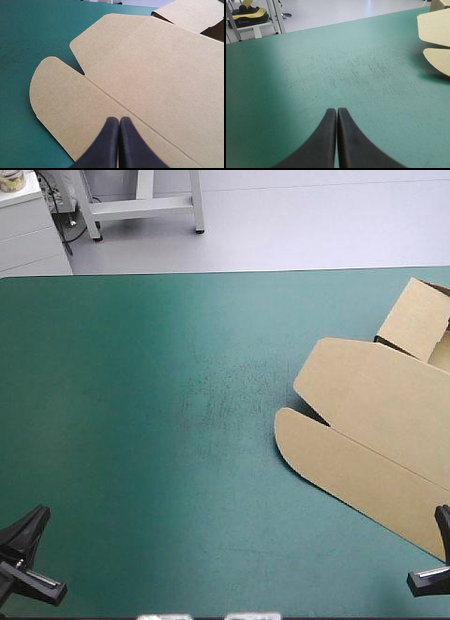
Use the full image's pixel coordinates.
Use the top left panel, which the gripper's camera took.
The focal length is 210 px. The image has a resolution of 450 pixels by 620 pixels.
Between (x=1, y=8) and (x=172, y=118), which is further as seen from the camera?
(x=1, y=8)

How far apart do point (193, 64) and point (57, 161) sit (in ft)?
0.807

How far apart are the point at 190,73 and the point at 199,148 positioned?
115mm

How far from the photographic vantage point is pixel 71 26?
22.69 inches

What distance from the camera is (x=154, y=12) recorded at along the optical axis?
441 mm

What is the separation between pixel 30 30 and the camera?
0.555m

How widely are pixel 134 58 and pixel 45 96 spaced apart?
0.166m

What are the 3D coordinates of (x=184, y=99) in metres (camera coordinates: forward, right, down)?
(0.307, 0.104, 0.023)

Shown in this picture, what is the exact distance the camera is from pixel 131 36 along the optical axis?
0.406 meters

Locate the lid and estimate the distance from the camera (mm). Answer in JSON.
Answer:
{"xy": [159, 82], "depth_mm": 333}

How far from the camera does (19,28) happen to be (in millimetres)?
564

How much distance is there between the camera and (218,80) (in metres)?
0.314

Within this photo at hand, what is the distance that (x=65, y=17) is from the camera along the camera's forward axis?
2.027ft

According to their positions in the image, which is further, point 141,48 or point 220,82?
point 141,48

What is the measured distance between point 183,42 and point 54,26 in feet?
1.176

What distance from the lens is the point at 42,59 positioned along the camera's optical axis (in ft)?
1.504

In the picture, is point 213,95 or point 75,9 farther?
point 75,9

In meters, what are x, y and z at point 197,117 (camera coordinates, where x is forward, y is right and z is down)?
(0.288, 0.115, 0.045)
